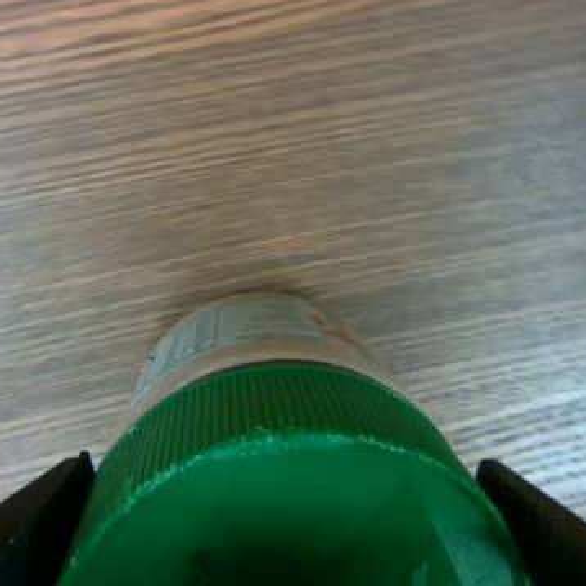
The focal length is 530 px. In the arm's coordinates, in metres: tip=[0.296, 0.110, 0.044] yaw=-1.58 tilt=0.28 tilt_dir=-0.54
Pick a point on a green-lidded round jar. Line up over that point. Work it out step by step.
Green-lidded round jar: at (282, 478)
Spot straight below the gripper: (254, 377)
Offset right in the picture ≈ -0.004 m
Offset up in the picture ≈ 0.017 m, after correcting for the viewing angle (in raw pixels, the point is below the landing spot)
Picture right, in the arm's axes = (cos(yaw), sin(yaw)) = (cos(-1.58), sin(-1.58)) = (-0.009, -1.000)
Picture up, in the arm's axes = (-sin(yaw), cos(yaw)) = (1.000, -0.009)
Move = offset right × picture right + offset up × picture up = -0.004 × (-0.009, -1.000) + 0.017 × (1.000, -0.009) = (0.017, 0.004) m
Goal = tip + move = (0.296, 0.110) + (0.017, 0.004) = (0.313, 0.114) m
Length of the move = √(0.017² + 0.004²) = 0.017 m
Lined up already (within 0.02 m)? 0.017 < 0.02, so yes
